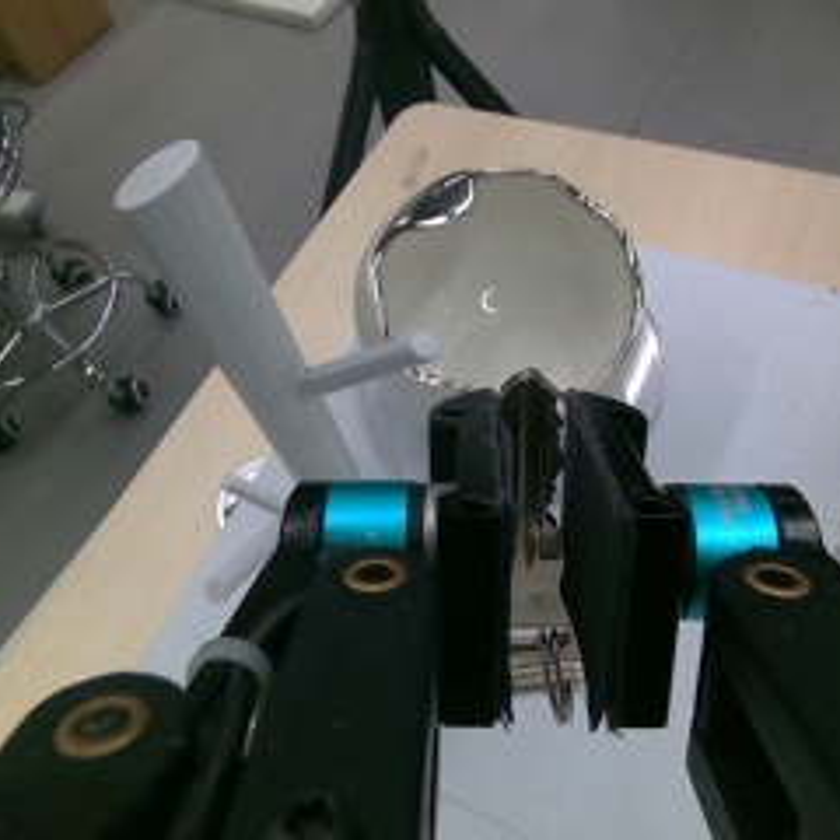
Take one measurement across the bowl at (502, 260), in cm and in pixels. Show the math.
True size ≈ 13.1 cm
Edges: (354, 298), (641, 290)
Size in the image = sqrt((641 - 354)^2 + (298 - 290)^2) = 287 px
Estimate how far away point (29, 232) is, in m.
1.50
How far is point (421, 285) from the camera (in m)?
0.34
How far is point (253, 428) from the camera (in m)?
0.45
